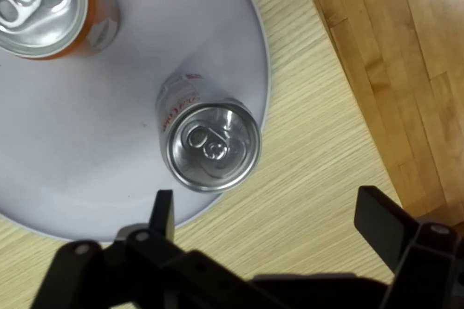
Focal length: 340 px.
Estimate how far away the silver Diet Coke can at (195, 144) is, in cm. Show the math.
Physical size ≈ 5.2 cm
Opposite edges: (174, 175), (230, 96)
Size in pixels = sqrt((230 - 174)^2 + (175 - 96)^2) = 97 px
Depth = focal length * physical size / size in pixels = 340 * 5.2 / 97 = 18.2 cm
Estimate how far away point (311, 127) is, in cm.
30.1
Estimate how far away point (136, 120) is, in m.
0.277
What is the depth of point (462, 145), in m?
1.113
